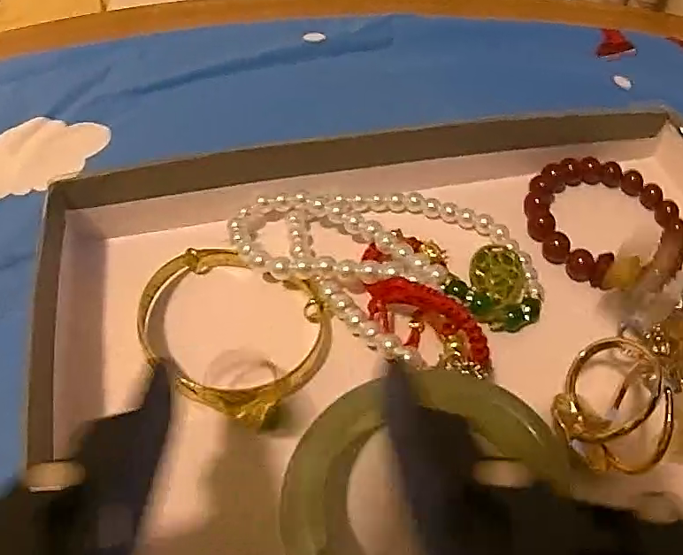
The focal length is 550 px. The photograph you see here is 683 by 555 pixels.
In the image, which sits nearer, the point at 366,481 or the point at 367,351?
the point at 366,481

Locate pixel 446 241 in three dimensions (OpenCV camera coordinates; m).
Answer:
(0.040, -0.014, 0.207)

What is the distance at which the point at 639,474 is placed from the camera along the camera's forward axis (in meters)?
0.150

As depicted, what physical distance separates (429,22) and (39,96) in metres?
0.243

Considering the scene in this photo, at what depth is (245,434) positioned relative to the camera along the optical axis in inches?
5.99

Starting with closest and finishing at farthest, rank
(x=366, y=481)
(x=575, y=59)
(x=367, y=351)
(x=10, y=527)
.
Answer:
(x=10, y=527), (x=366, y=481), (x=367, y=351), (x=575, y=59)

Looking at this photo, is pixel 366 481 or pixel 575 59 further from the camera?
pixel 575 59

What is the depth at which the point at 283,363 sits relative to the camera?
0.168 m

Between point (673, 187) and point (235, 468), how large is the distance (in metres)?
0.247

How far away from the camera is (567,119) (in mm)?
224

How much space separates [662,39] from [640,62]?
0.078 m

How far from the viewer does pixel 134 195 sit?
7.31 inches

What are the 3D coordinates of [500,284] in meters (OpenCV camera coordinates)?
(0.056, 0.003, 0.186)

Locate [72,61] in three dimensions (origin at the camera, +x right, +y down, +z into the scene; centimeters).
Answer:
(-15.6, -12.6, 27.4)

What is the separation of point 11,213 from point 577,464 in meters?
0.233

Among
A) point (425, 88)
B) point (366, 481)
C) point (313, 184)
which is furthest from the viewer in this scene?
point (425, 88)

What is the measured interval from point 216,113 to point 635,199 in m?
0.208

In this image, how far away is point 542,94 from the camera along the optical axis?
290 millimetres

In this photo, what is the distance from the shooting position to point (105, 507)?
7.2 cm

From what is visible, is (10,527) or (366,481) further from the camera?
(366,481)

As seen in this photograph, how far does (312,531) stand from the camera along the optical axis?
12.2 cm

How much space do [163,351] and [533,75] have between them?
26.5 centimetres

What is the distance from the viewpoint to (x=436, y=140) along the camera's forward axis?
0.692 ft
